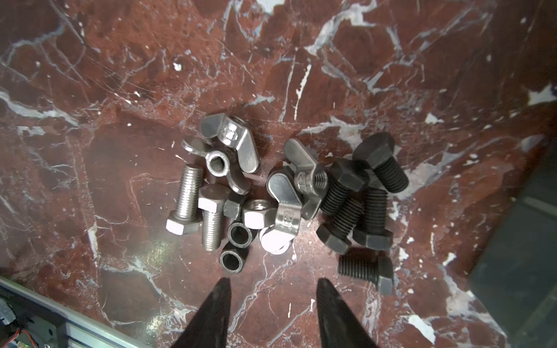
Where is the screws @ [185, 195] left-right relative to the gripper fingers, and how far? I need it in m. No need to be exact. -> left 0.07
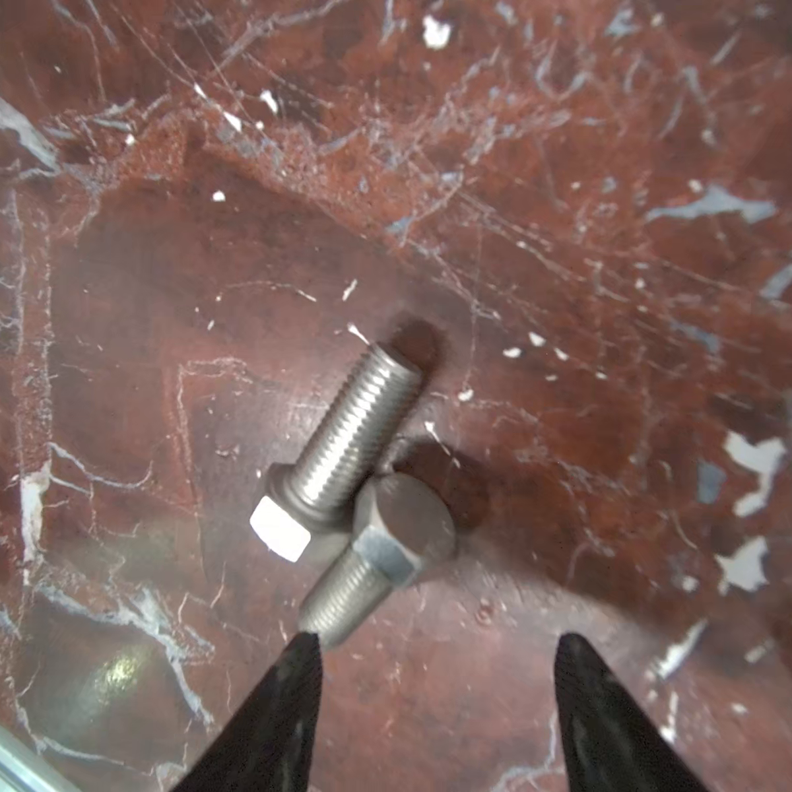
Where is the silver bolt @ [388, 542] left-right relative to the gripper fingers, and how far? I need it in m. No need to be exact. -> left 0.01
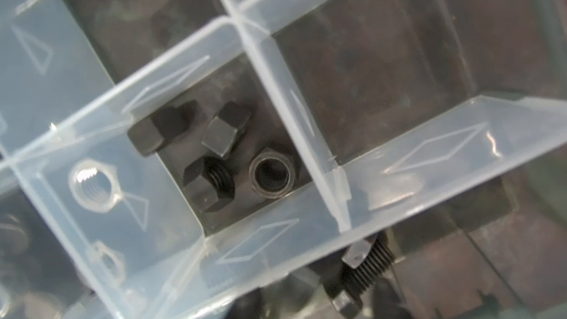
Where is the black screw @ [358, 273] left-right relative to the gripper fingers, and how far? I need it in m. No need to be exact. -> right 0.02
